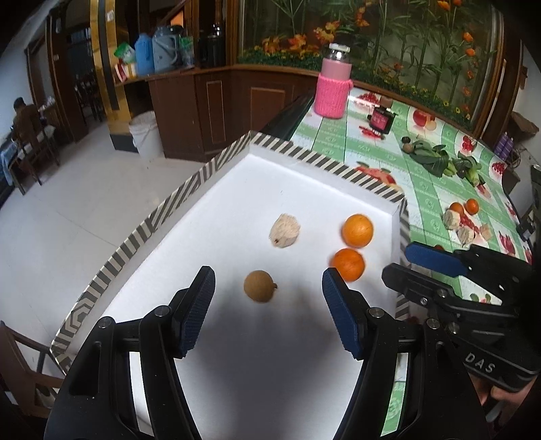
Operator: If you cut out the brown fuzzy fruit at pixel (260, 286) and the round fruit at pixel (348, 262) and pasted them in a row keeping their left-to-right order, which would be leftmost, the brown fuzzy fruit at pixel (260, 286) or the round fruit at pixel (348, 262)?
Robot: the brown fuzzy fruit
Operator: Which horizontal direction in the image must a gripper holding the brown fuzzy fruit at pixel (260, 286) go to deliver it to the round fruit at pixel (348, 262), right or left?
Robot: right
